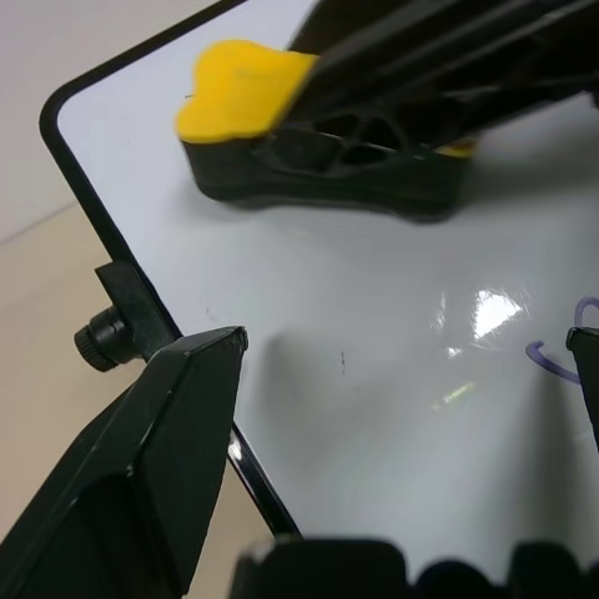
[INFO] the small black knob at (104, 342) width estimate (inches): 0.5
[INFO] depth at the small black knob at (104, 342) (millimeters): 109
